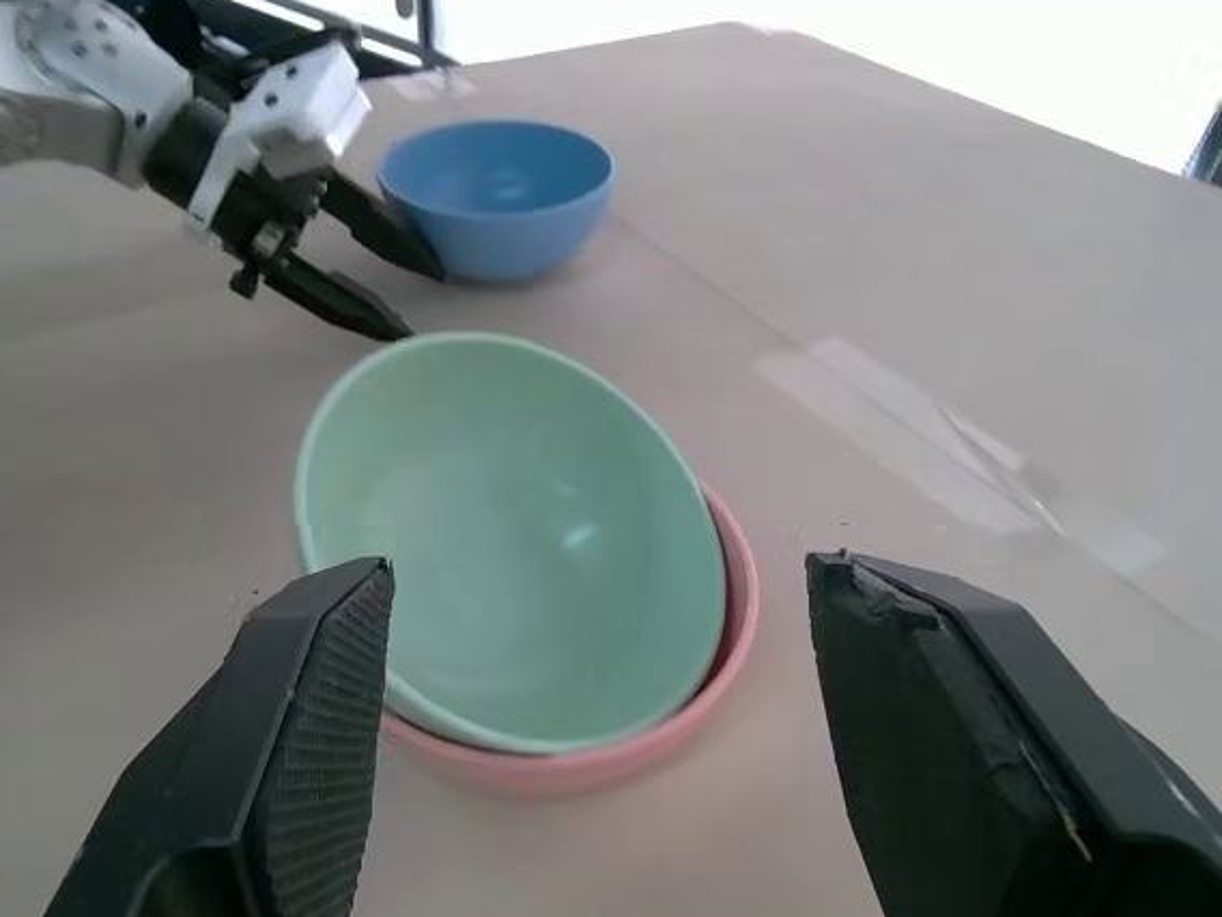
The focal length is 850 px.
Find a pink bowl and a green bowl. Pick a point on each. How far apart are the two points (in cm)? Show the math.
Pink bowl: at (579, 771), depth ≈ 23.4 cm
Green bowl: at (545, 528), depth ≈ 28.6 cm
Difference across the image ≈ 6.6 cm
Depth difference = 28.6 − 23.4 = 5.2 cm
Distance = √(difference across the image² + depth difference²) = √(6.6² + 5.2²) = 8.4 cm
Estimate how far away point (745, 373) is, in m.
0.426
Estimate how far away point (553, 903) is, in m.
0.239
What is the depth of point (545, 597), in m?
0.279
